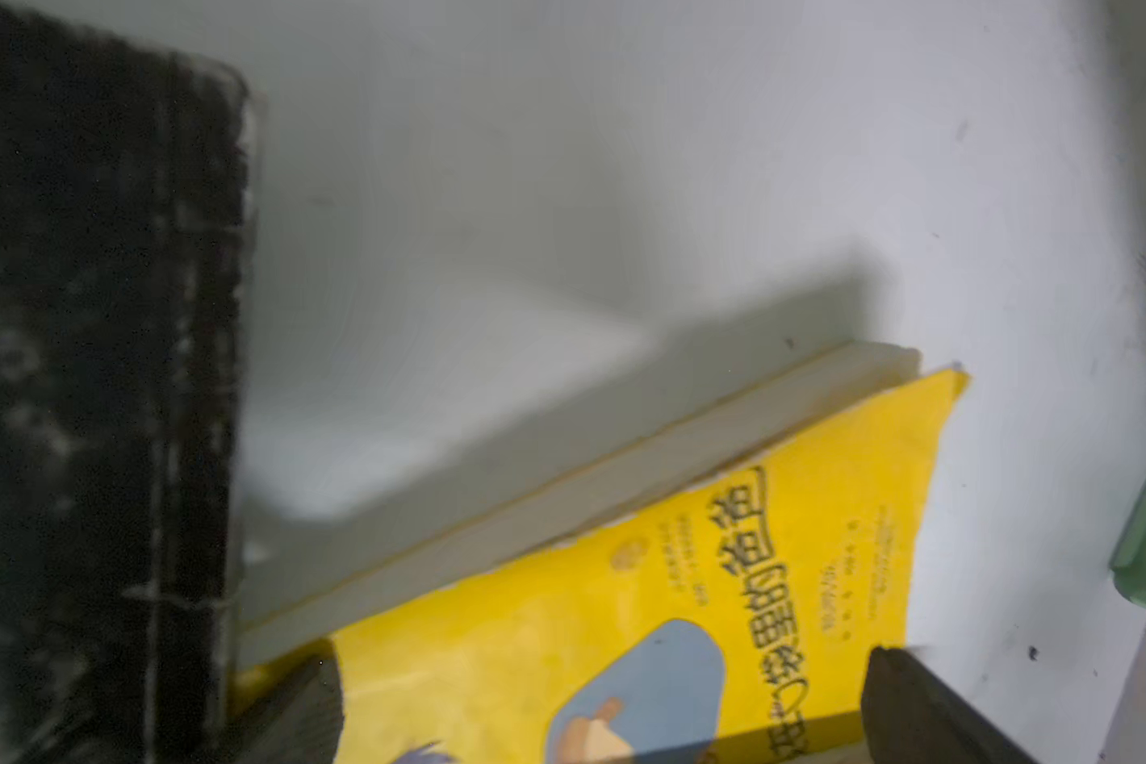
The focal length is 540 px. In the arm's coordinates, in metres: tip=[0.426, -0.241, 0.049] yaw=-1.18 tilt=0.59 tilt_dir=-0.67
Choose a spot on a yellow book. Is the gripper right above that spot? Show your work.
Yellow book: pixel (679, 567)
Spot straight below the gripper: (549, 606)
Error right in the image ≈ 0.034 m
Error up in the image ≈ -0.001 m
Image right, in the arm's axes = (cos(yaw), sin(yaw)) = (cos(-1.18), sin(-1.18)) = (0.381, -0.925)
Image up, in the arm's axes = (-sin(yaw), cos(yaw)) = (0.925, 0.381)
Move = error right × image right + error up × image up = 0.034 × (0.381, -0.925) + (-0.001) × (0.925, 0.381) = (0.012, -0.032) m
Target = tip + move = (0.426, -0.241) + (0.012, -0.032) = (0.438, -0.273) m
Length of the move = √(0.012² + (-0.032)²) = 0.034 m
Lined up (within 0.02 m)? 0.034 ≥ 0.02, so no
